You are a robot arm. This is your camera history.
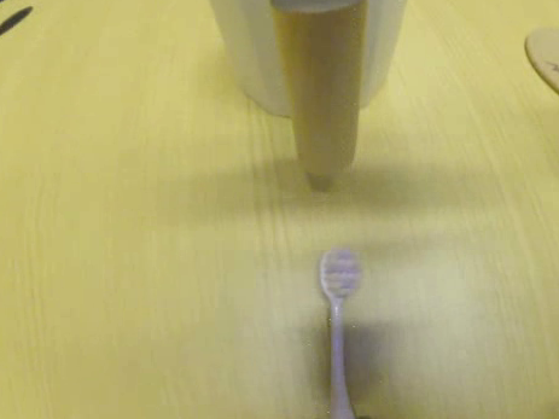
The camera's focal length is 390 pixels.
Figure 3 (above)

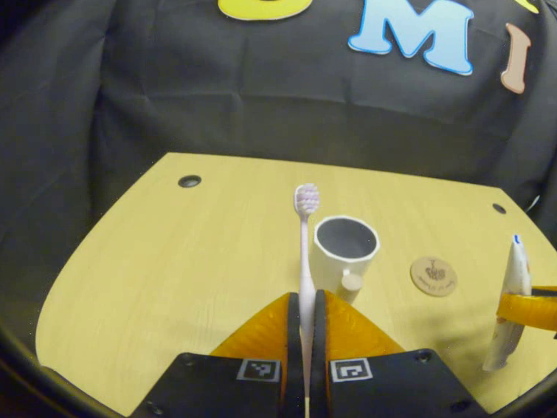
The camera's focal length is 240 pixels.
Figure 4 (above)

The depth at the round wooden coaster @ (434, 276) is 333mm.
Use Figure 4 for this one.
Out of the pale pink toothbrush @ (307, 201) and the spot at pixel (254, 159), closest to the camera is the pale pink toothbrush @ (307, 201).
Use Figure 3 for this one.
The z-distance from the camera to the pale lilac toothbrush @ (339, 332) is 138mm.
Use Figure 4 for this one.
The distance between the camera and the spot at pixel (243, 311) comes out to 296mm.
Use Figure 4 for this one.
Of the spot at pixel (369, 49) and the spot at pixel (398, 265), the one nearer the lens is the spot at pixel (398, 265).
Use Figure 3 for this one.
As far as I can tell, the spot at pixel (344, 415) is 118mm from the camera.
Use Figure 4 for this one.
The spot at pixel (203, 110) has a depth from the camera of 665mm.
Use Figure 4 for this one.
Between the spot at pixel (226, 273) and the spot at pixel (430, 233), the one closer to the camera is the spot at pixel (226, 273).
